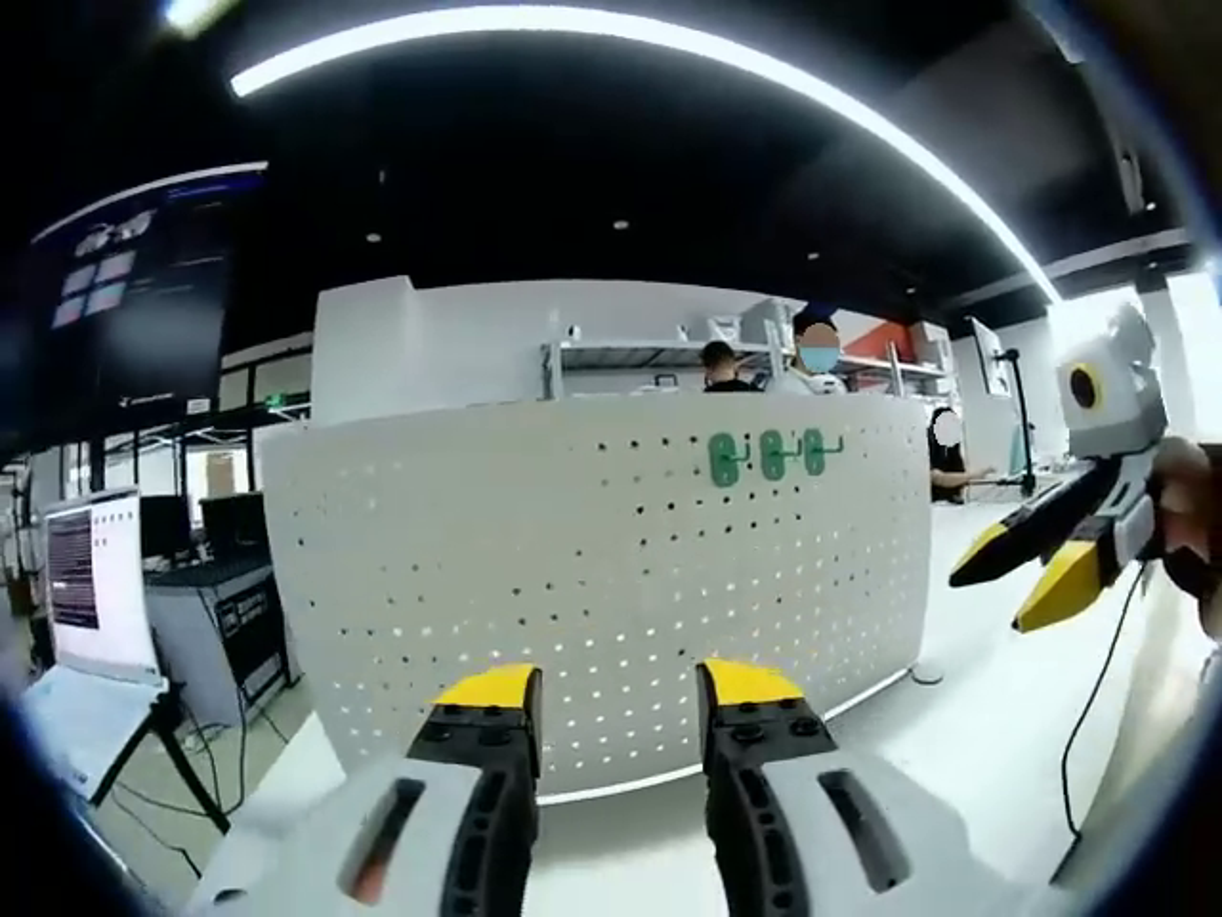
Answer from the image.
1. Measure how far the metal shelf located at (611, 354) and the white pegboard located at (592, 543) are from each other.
93.7 inches.
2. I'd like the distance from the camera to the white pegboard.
12.1 inches.
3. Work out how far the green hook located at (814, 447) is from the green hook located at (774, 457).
2.0 inches.
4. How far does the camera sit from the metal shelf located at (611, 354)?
99.9 inches.
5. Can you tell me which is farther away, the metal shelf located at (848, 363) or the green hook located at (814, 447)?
The metal shelf.
